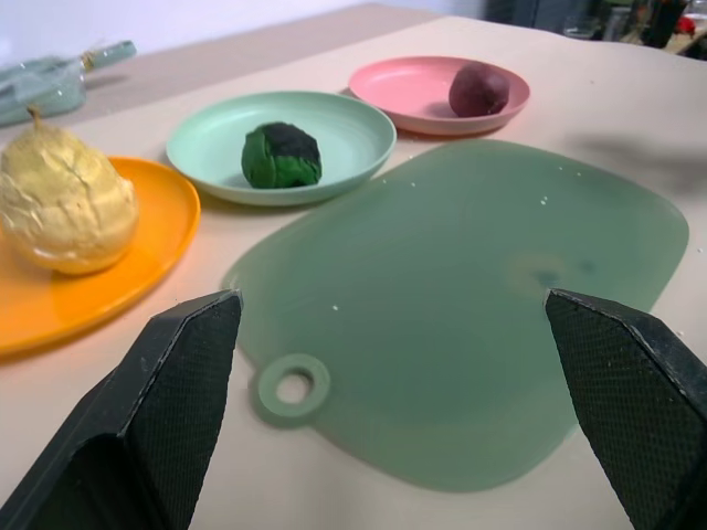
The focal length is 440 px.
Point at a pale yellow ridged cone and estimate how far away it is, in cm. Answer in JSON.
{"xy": [67, 204], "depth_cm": 22.9}
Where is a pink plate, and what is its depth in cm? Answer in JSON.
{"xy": [409, 87], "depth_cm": 50.3}
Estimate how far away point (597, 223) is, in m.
0.304
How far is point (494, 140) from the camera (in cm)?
40.6
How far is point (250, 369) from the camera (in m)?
0.212
